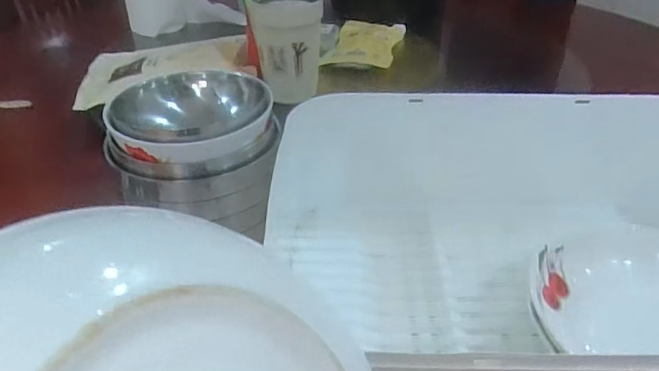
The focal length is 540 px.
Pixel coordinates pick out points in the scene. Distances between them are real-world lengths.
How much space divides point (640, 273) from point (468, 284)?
0.427 feet

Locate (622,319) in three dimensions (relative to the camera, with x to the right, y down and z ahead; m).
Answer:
(0.222, 0.102, 0.410)

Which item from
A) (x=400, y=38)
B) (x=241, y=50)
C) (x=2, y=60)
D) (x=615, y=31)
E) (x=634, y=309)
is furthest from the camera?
(x=2, y=60)

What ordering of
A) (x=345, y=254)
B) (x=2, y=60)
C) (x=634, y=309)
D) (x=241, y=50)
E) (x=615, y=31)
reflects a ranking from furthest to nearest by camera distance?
1. (x=2, y=60)
2. (x=615, y=31)
3. (x=241, y=50)
4. (x=345, y=254)
5. (x=634, y=309)

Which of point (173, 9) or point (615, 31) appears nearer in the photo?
point (173, 9)

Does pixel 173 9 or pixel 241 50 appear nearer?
pixel 241 50

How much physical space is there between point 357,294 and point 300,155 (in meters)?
0.171

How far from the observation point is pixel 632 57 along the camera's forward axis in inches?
42.79

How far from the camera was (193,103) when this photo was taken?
44.1cm

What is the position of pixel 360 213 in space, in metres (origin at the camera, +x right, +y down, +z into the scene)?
(0.032, 0.029, 0.553)

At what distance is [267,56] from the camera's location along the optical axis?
681 millimetres

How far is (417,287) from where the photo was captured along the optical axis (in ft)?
1.524

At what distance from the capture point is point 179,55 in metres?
0.758

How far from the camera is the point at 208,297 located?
16.5cm

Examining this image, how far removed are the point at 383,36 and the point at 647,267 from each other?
0.572 m

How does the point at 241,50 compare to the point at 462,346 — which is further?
the point at 241,50

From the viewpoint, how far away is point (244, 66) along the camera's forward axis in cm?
74.8

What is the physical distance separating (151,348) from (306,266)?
333 mm

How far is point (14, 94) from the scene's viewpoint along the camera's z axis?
50.06 inches

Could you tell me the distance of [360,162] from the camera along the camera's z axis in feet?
1.865

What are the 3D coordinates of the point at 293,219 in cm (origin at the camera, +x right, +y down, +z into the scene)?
(-3.5, 3.3, 52.7)

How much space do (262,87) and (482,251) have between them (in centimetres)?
25.2

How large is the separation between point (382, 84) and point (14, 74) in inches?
36.85
